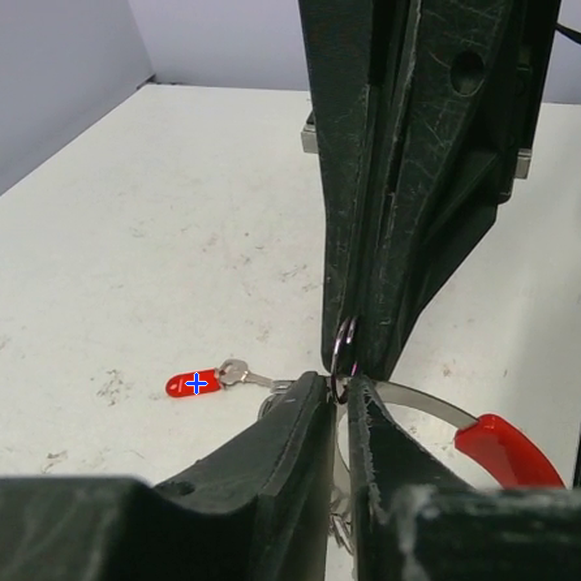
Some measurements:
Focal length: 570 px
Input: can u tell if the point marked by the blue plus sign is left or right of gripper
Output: Left.
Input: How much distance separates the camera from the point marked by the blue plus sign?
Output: 17.3 in.
